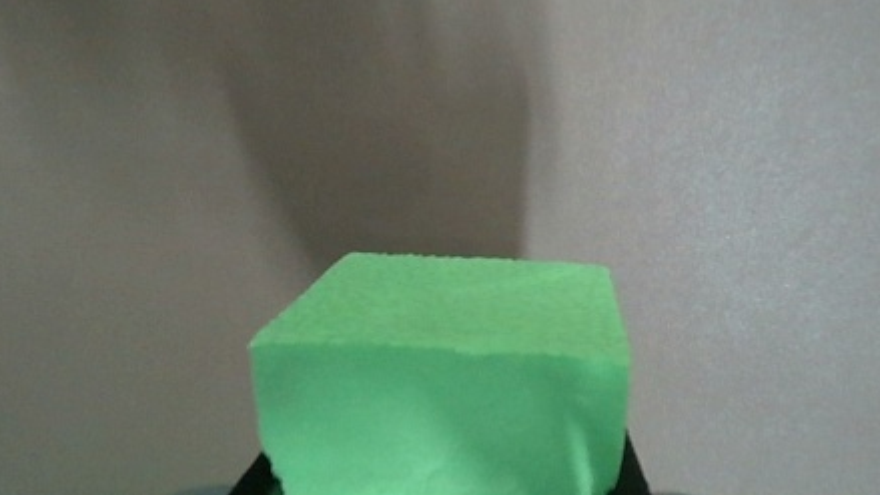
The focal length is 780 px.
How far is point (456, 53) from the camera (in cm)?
21.6
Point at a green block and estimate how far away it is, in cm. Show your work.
Pixel: (444, 397)
Edge pixels: (267, 453), (620, 453)
Size in the image = 620 - 267 = 353 px
Physical size ≈ 5.6 cm
Depth = focal length · physical size / size in the image = 780 · 5.6 / 353 = 12.4 cm
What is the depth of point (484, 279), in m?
0.163
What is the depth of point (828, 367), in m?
0.239
